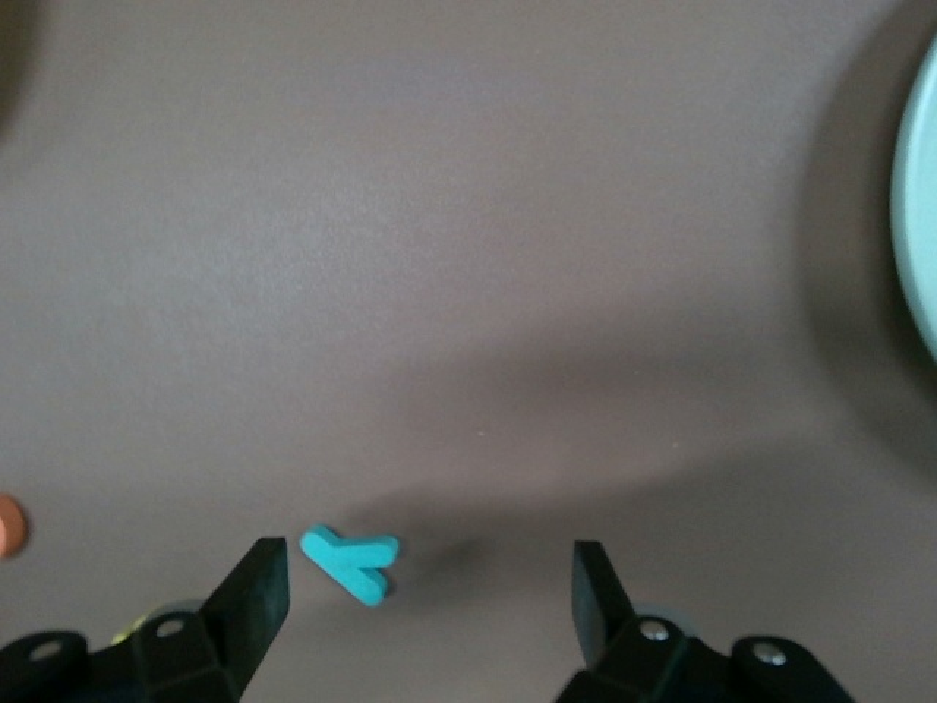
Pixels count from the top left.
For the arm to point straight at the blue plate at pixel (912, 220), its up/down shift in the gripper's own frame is 98 millimeters up.
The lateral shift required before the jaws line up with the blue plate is 138 millimeters to the right.
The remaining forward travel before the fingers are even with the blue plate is 8 millimeters.
